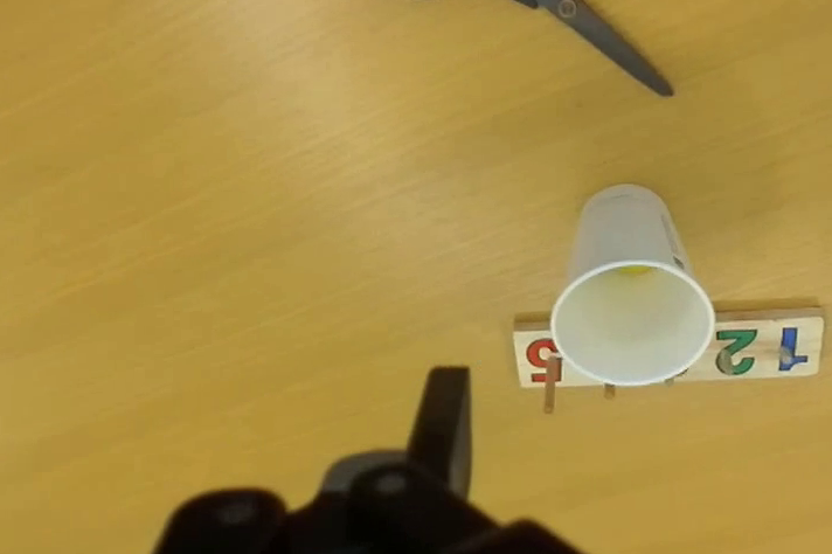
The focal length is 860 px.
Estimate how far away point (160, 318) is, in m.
0.63
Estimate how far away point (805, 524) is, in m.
0.73
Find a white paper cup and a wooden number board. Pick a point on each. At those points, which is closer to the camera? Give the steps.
White paper cup: at (633, 309), depth ≈ 53.4 cm
Wooden number board: at (768, 341), depth ≈ 60.0 cm
Compare the depths: 53.4 < 60.0
Closer to the camera: white paper cup
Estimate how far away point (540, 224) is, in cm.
56.6
